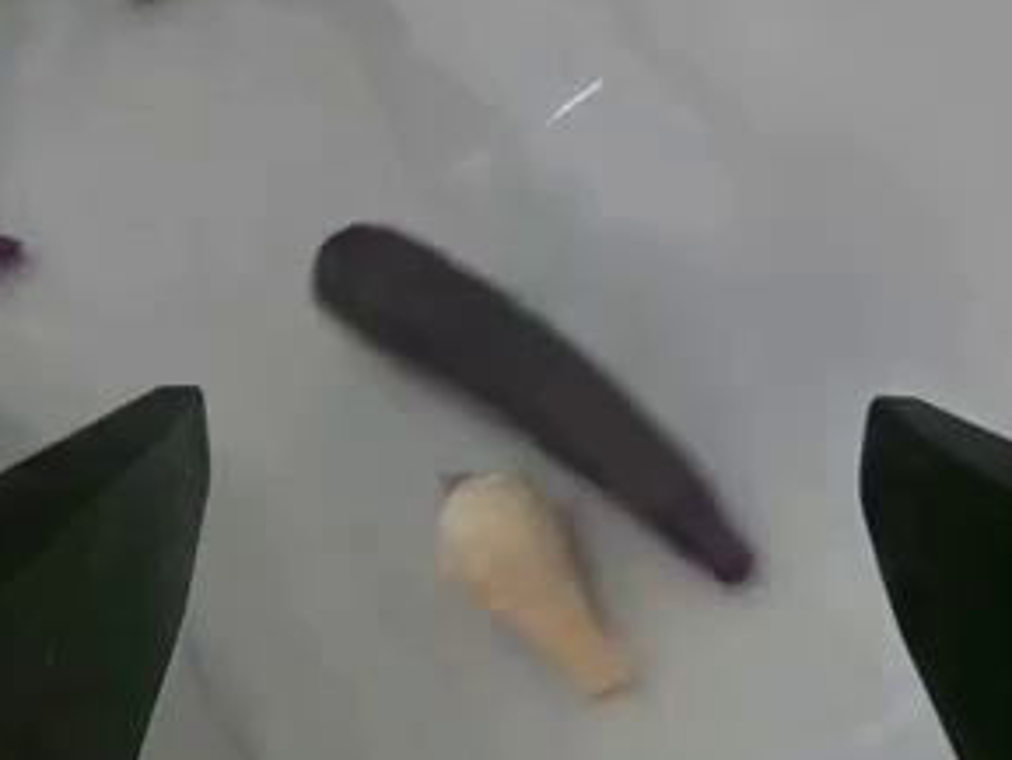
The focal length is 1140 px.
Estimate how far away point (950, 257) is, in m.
0.32
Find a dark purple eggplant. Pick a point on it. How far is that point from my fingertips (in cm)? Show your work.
Where the fingertips would meet: pixel (549, 433), depth ~ 10.9 cm
Dark purple eggplant: pixel (407, 299), depth ~ 34.3 cm
Forward = object depth - fingertip depth = 34.3 - 10.9 = 23.4 cm
Right of the fingertips ~ -2.0 cm
Down from the fingertips ~ -0.1 cm
Distance = sqrt(forward**2 + right**2 + down**2) = sqrt(23.4**2 + (-2.0)**2 + (-0.1)**2) = 23.5 cm
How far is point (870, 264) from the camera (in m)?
0.33
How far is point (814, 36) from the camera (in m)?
0.37
